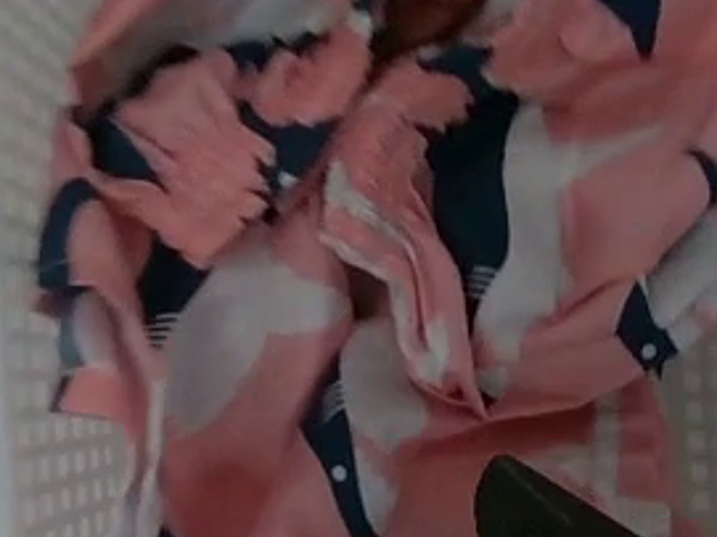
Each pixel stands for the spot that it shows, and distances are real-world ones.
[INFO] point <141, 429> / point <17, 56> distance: 0.108 m
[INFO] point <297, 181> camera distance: 0.301 m
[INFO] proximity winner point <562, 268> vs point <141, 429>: Point <141, 429>
